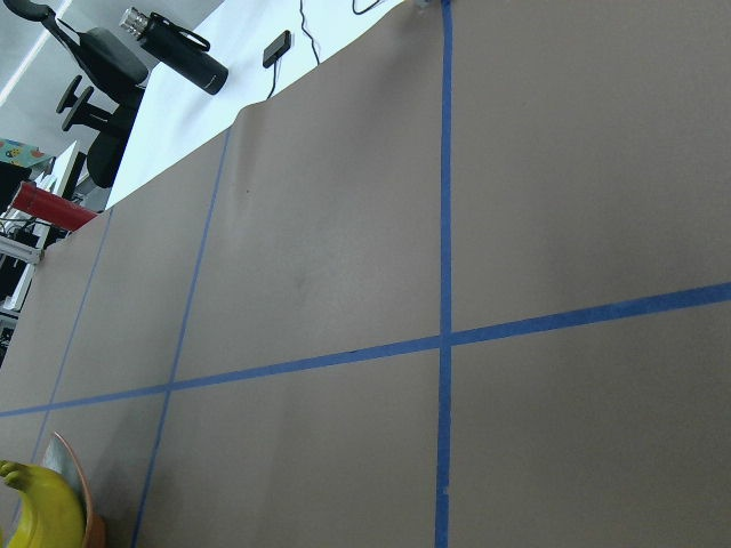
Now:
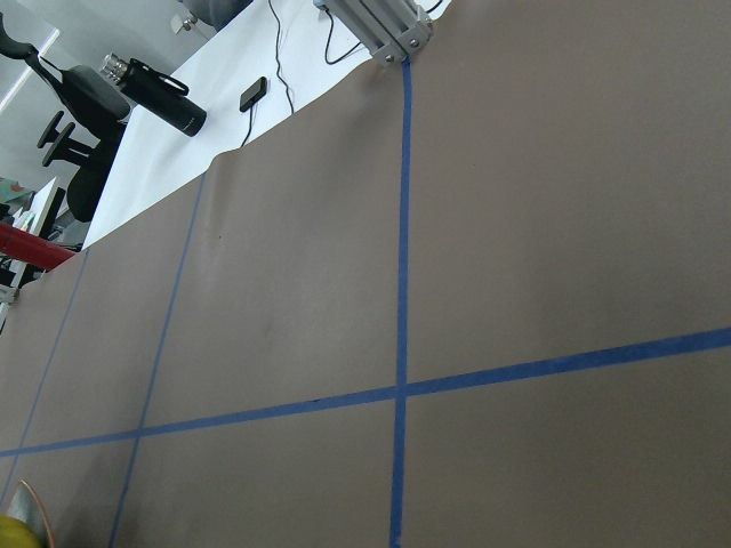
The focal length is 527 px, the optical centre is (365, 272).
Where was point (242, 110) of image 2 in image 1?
[266, 65]
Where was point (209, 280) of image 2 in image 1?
[238, 234]
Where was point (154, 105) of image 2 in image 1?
[175, 61]
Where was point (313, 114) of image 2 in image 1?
[345, 60]
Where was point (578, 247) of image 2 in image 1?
[643, 185]
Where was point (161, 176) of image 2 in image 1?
[183, 136]
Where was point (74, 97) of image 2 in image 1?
[92, 61]
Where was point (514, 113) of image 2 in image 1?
[569, 47]
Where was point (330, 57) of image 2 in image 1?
[358, 7]
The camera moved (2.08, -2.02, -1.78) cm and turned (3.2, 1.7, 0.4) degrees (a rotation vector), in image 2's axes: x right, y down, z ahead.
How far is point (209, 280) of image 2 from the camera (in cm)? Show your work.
Match in image 1: (238, 234)
Lens distortion: small
Without the rotation = (238, 234) rotated by (-3.2, -1.7, -0.4) degrees = (221, 264)
Parallax in y = 264 - 280 = -16 px
Pixels from centre = 264 - 272 = -8 px
Depth = (focal length * move down - pixels from centre * move ahead) / parallax = (527 * (-2.02) - (-8) * (-1.78)) / (-16) = (-1064.54 - 14.24) / (-16) = -1078.78 / (-16) = 67.4 cm
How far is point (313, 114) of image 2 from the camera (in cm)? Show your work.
Match in image 1: (345, 60)
Lens distortion: small
Without the rotation = (345, 60) rotated by (-3.2, -1.7, -0.4) degrees = (329, 93)
Parallax in y = 93 - 114 = -21 px
Pixels from centre = 93 - 272 = -179 px
Depth = (focal length * move down - pixels from centre * move ahead) / parallax = (527 * (-2.02) - (-179) * (-1.78)) / (-21) = (-1064.54 - 318.62) / (-21) = -1383.16 / (-21) = 65.9 cm
